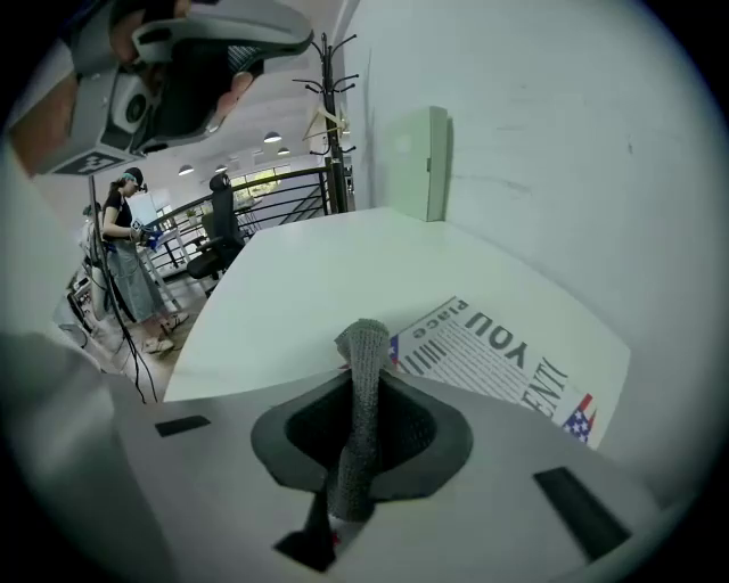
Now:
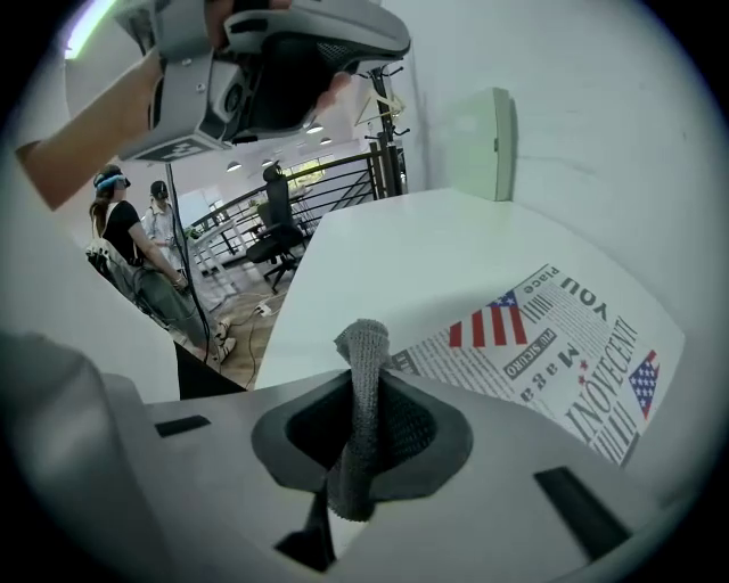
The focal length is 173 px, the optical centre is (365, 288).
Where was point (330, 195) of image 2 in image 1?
[281, 207]
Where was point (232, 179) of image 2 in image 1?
[183, 183]
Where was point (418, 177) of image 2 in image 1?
[363, 194]
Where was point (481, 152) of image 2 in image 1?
[415, 171]
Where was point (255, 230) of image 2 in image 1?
[198, 242]
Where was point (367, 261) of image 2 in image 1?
[272, 291]
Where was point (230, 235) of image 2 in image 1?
[174, 245]
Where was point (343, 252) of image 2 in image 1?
[255, 279]
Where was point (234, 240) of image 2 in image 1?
[177, 252]
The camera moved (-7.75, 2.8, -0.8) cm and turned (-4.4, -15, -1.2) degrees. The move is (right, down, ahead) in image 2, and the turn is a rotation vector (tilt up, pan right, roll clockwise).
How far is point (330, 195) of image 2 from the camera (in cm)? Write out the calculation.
Same point in image 1: (281, 207)
Lens distortion: too large to triangulate
Depth ≈ 289.0 cm
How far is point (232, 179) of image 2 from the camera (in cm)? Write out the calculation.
Same point in image 1: (183, 183)
Lens distortion: too large to triangulate
Depth ≈ 336.0 cm
